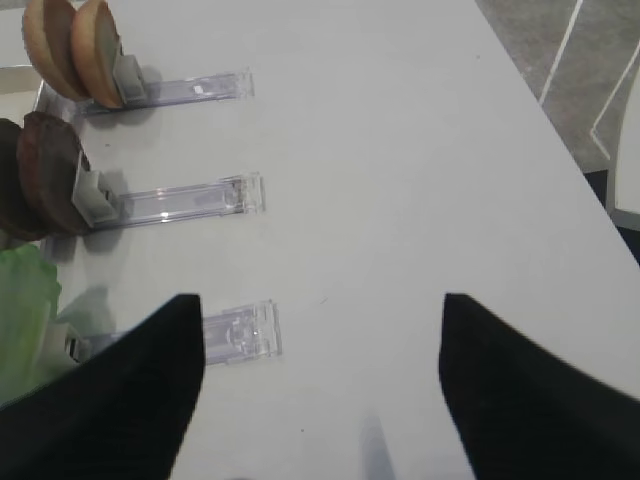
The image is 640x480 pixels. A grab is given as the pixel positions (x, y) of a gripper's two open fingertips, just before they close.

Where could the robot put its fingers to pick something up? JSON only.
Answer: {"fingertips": [[13, 164], [91, 161]]}

